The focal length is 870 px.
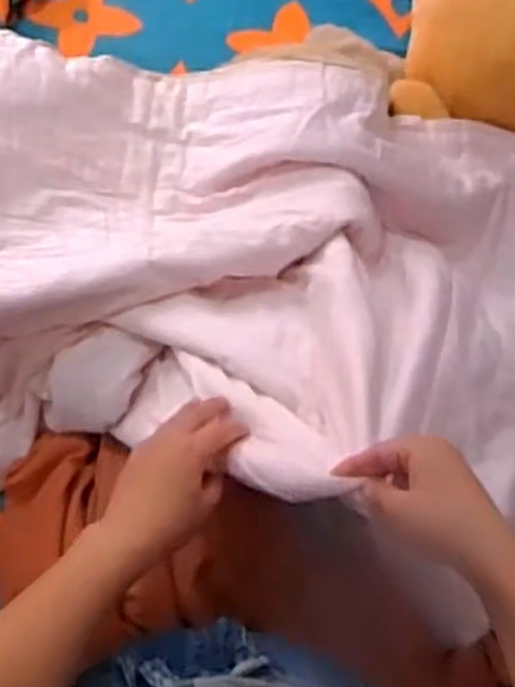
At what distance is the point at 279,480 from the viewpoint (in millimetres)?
654

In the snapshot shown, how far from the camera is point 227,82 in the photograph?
3.375ft

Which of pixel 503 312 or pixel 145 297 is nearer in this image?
pixel 145 297

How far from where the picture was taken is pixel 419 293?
2.947 feet

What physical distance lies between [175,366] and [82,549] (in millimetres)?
265

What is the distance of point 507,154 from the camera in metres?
1.113

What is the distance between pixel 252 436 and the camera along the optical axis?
0.698 meters

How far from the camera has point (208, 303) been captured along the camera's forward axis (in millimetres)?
847

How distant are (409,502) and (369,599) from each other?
0.333 m

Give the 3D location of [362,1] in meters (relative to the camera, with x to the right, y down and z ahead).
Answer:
(0.161, -0.513, 1.266)

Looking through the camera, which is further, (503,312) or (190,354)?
(503,312)

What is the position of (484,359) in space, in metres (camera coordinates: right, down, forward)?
(0.220, 0.012, 0.885)

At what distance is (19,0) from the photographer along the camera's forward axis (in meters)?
1.177

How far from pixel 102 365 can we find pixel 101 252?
0.365 ft

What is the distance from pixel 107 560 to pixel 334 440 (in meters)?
0.221

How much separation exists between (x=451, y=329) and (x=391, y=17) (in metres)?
0.607

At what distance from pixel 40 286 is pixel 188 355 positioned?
0.159 m

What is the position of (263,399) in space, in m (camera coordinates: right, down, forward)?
(0.004, 0.046, 0.752)

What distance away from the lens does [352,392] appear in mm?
709

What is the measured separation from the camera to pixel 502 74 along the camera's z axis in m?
1.122
